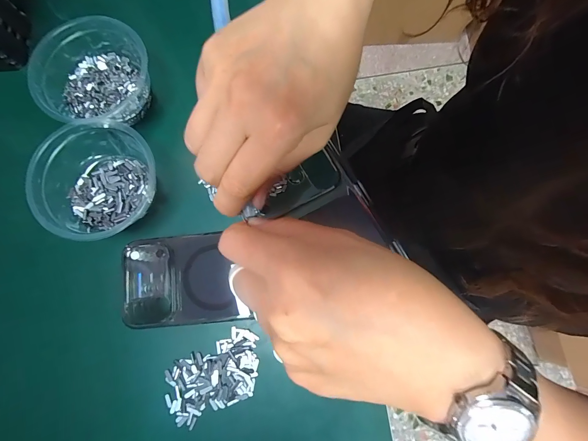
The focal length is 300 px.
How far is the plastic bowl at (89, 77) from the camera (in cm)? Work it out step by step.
Opposite edges: (27, 70), (148, 70)
Actual size ≈ 12.3 cm
Size in pixels = 148 - 27 = 121 px
Distance = focal length · actual size / size in pixels = 300 · 12.3 / 121 = 30.5 cm
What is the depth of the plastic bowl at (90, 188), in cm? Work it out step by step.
Opposite edges: (25, 180), (156, 180)
Actual size ≈ 12.5 cm
Size in pixels = 156 - 25 = 131 px
Distance = focal length · actual size / size in pixels = 300 · 12.5 / 131 = 28.6 cm
